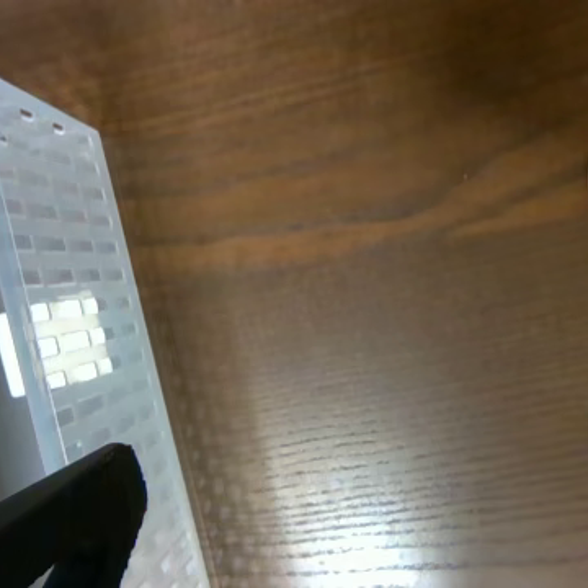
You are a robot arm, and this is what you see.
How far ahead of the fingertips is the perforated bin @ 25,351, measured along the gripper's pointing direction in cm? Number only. 8.4
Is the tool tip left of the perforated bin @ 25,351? no
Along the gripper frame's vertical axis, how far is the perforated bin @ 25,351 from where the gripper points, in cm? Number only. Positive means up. -2.3
